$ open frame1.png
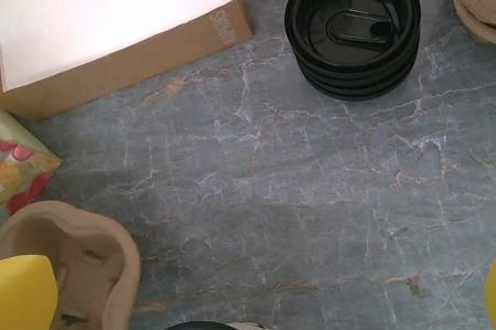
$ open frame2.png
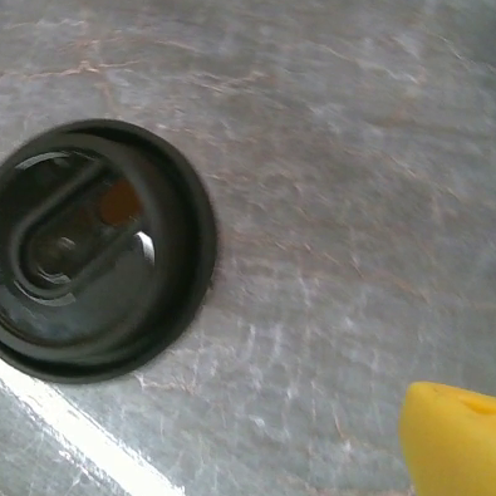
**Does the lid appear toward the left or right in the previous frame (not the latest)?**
right

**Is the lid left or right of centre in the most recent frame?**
left

